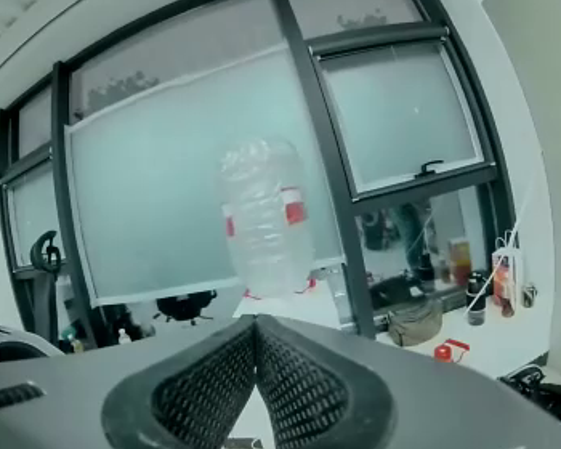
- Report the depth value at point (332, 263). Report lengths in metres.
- 1.230 metres
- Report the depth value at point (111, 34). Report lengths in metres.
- 1.131 metres
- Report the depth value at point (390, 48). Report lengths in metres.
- 1.097 metres
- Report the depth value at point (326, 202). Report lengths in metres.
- 1.213 metres
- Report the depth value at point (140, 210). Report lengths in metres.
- 1.262 metres
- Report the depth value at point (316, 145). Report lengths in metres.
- 1.187 metres
